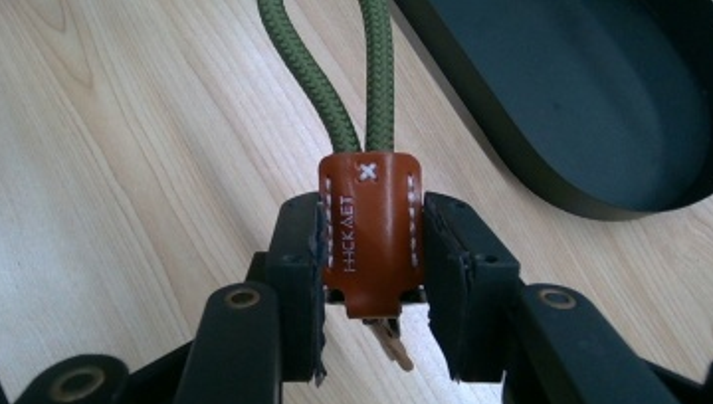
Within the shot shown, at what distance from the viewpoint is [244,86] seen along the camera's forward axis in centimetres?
24.6

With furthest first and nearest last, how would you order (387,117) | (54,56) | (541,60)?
(541,60)
(54,56)
(387,117)

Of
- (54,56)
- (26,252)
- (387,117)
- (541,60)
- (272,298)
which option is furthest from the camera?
(541,60)

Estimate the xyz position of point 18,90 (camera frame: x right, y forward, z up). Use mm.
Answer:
(-187, 227, 62)

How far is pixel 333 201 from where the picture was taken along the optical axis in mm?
86

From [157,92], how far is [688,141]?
0.320m

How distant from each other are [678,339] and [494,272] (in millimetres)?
244

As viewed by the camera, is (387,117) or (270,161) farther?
(270,161)

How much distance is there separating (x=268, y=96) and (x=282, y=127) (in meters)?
0.021

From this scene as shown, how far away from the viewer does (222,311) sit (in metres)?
0.064

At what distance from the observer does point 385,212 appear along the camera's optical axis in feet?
0.277

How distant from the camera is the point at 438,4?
27.5 centimetres

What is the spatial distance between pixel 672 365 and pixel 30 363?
1.097 ft

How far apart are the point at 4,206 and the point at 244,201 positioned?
0.123 meters

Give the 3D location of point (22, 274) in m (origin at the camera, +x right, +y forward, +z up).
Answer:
(-0.168, 0.207, -0.036)

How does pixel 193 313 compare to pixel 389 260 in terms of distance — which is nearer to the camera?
pixel 389 260

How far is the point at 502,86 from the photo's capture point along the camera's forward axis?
0.876 ft

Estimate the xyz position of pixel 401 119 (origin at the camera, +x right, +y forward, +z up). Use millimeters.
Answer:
(26, 254, 48)

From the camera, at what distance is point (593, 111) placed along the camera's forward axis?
27.1 cm

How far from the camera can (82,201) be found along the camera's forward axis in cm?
21.9

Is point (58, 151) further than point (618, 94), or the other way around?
point (618, 94)

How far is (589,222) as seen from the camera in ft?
0.839

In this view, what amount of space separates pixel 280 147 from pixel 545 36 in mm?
184
